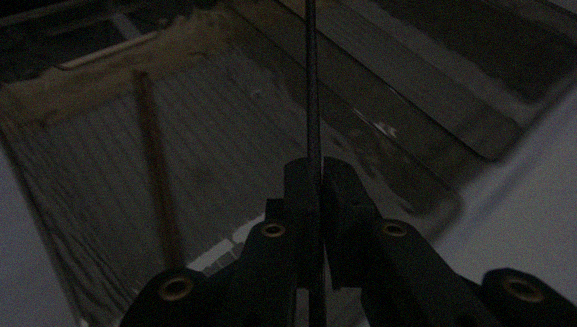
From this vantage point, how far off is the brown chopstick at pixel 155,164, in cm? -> 22.2 centimetres.
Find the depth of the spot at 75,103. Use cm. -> Around 24.0 centimetres.
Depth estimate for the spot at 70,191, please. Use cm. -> Looks like 18.4 centimetres.
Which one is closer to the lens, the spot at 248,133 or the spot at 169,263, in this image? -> The spot at 169,263 is closest.
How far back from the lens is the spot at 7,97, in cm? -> About 18.9 centimetres from the camera.
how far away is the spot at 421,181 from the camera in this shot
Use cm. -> Maybe 15.3 centimetres.
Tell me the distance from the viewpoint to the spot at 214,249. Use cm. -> The spot at 214,249 sits about 19.2 centimetres away.
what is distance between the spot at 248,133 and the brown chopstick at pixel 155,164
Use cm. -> Around 7.4 centimetres.
